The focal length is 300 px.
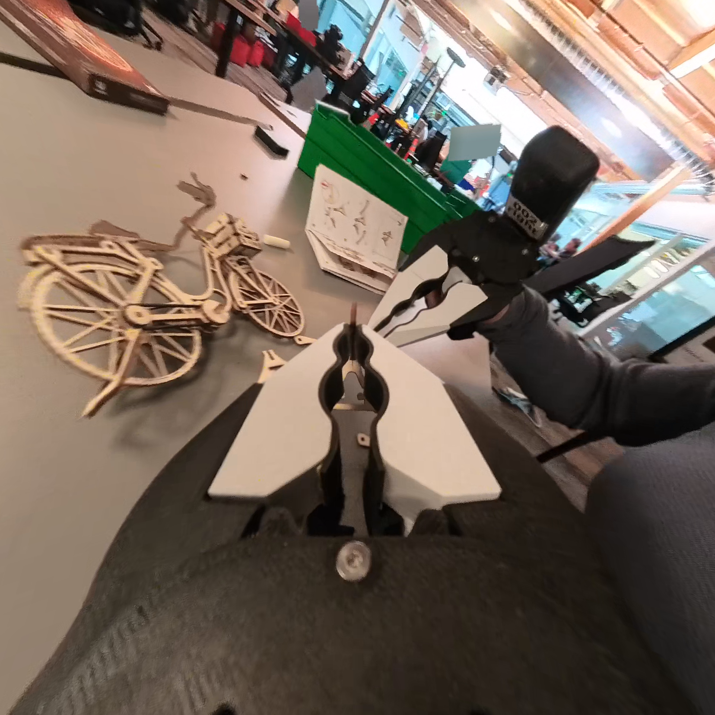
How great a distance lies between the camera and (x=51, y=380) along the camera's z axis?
13.8 cm

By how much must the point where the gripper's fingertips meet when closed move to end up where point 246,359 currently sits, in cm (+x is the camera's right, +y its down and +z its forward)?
(-7.7, 1.7, 5.7)

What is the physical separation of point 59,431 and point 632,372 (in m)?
0.51

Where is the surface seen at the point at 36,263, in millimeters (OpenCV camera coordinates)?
(-135, -40, 126)

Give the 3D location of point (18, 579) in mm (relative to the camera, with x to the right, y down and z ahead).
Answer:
(-112, 73, 99)

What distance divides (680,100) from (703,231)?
176.1 cm

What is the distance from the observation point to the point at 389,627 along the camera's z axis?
0.04 meters

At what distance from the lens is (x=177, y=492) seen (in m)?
0.06

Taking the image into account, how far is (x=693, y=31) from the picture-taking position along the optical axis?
133.07 inches

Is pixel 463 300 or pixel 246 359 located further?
pixel 463 300

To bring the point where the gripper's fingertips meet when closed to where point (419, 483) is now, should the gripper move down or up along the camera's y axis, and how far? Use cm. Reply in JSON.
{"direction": "down", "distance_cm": 4.3}

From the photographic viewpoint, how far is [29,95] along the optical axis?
25.5 cm

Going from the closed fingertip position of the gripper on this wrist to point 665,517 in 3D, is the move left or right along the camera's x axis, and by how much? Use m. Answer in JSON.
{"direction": "right", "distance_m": 0.210}

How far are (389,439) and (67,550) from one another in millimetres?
128

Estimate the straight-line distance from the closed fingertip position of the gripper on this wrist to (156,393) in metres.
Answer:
0.11

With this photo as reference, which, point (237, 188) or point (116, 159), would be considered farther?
point (237, 188)

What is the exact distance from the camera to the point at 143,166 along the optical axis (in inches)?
11.17

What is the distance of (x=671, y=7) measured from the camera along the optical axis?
332.9cm

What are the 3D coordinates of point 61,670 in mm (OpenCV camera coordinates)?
(-40, 42, 41)

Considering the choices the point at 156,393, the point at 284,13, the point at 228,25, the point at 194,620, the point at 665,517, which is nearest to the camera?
the point at 194,620

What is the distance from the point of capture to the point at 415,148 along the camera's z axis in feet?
13.40

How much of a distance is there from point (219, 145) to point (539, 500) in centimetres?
53.1

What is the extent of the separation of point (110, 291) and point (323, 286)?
8.20 inches

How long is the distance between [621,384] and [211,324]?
1.466 ft

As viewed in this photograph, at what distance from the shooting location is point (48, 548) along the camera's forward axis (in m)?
0.11

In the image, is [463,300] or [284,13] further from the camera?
[284,13]

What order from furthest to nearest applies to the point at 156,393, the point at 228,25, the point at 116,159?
the point at 228,25, the point at 116,159, the point at 156,393
